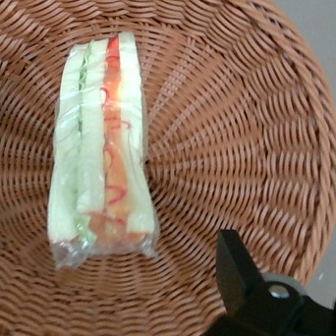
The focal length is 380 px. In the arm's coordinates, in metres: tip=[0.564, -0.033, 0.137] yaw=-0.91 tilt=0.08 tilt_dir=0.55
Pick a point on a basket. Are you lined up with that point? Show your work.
Basket: at (243, 49)
Where the gripper would land: (109, 225)
Error right in the picture ≈ 0.088 m
Error up in the picture ≈ 0.086 m
Picture right, in the arm's axes = (cos(yaw), sin(yaw)) = (cos(-0.91), sin(-0.91)) = (0.614, -0.790)
Picture up, in the arm's axes = (-sin(yaw), cos(yaw)) = (0.790, 0.614)
Move = error right × picture right + error up × picture up = 0.088 × (0.614, -0.790) + 0.086 × (0.790, 0.614) = (0.122, -0.017) m
New position = tip + move = (0.564, -0.033) + (0.122, -0.017) = (0.686, -0.050) m
Length of the move = √(0.122² + (-0.017)²) = 0.123 m
Lined up (within 0.02 m)? 0.123 ≥ 0.02, so no
